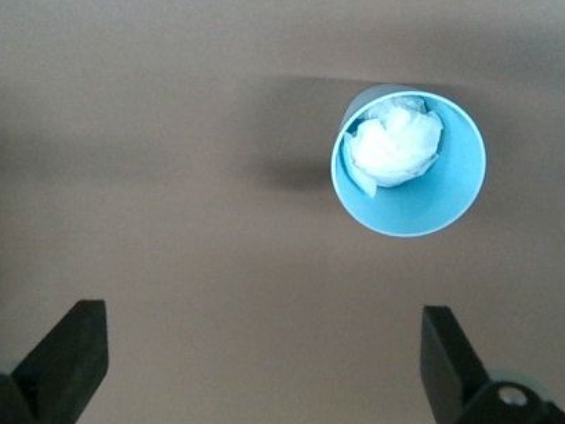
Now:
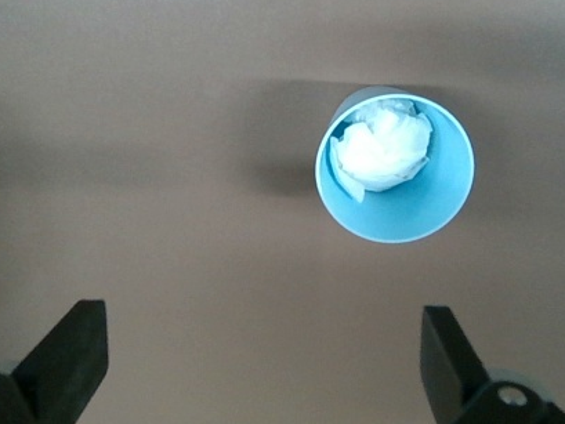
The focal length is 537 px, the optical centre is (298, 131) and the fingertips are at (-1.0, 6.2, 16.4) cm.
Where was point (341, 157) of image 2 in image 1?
[354, 153]
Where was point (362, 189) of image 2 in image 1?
[374, 185]
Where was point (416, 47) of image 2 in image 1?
[427, 46]
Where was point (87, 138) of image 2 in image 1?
[100, 132]
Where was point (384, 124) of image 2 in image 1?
[397, 121]
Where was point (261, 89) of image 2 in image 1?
[274, 85]
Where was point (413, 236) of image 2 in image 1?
[424, 231]
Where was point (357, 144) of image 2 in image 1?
[369, 140]
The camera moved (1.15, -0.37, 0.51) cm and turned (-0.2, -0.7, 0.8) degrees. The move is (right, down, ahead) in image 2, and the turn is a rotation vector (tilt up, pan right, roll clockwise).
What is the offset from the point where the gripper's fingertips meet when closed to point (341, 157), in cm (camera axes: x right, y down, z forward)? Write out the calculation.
Same point in image 1: (354, 153)
Lens distortion: small
Corrected for the turn = (354, 153) rotated by (0.2, 0.7, -0.8) degrees = (361, 150)
Disparity in x = 361 − 341 = 20 px
Pixels from centre = 361 − 298 = 63 px
Depth = (focal length × move right − pixels from centre × move ahead) ÷ disparity = (537 × 1.15 − 63 × 0.51) ÷ 20 = (617.55 − 32.13) ÷ 20 = 585.42 ÷ 20 = 29.3 cm
Right of the camera = (x − centre x) × depth ÷ focal length = (341 − 298) × 29.3 ÷ 537 = 2.3 cm
Down from the camera = (y − centre y) × depth ÷ focal length = (157 − 131) × 29.3 ÷ 537 = 1.4 cm
Offset = (right, down, depth) − fingertips = (2.3, 1.4, 29.3) − (-1.0, 6.2, 16.4) = (3.3, -4.8, 12.9) cm
Between the fingers? no
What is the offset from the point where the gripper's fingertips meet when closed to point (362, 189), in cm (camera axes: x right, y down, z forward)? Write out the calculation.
Same point in image 1: (374, 185)
Lens distortion: small
Corrected for the turn = (374, 185) rotated by (0.2, 0.7, -0.8) degrees = (381, 182)
Disparity in x = 381 − 362 = 19 px
Pixels from centre = 381 − 298 = 83 px
Depth = (focal length × move right − pixels from centre × move ahead) ÷ disparity = (537 × 1.15 − 83 × 0.51) ÷ 19 = (617.55 − 42.33) ÷ 19 = 575.22 ÷ 19 = 30.3 cm
Right of the camera = (x − centre x) × depth ÷ focal length = (362 − 298) × 30.3 ÷ 537 = 3.6 cm
Down from the camera = (y − centre y) × depth ÷ focal length = (189 − 131) × 30.3 ÷ 537 = 3.3 cm
Offset = (right, down, depth) − fingertips = (3.6, 3.3, 30.3) − (-1.0, 6.2, 16.4) = (4.6, -2.9, 13.9) cm
Between the fingers? no
